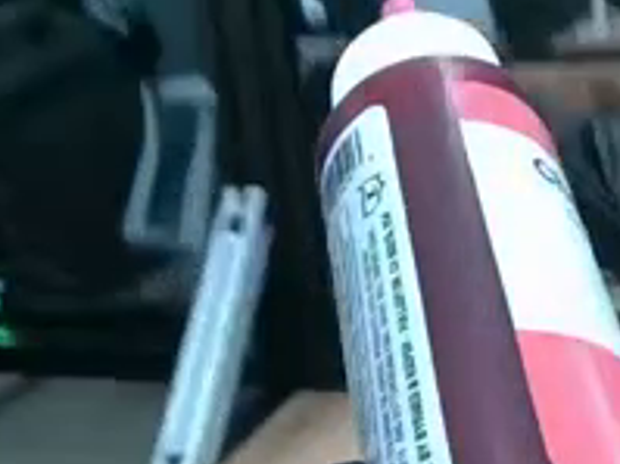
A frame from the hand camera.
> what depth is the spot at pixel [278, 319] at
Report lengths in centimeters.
About 51.3 centimeters.
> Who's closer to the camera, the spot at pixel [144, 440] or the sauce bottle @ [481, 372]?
Going with the sauce bottle @ [481, 372].
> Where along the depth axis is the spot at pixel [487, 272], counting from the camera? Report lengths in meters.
The spot at pixel [487, 272] sits about 0.102 meters away.
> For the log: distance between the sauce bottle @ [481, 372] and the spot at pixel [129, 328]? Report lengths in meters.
Best guess: 0.525 meters.
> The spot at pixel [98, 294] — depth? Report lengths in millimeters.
It's roughly 638 millimeters from the lens.
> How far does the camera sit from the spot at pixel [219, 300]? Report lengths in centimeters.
Roughly 47.4 centimeters from the viewpoint.
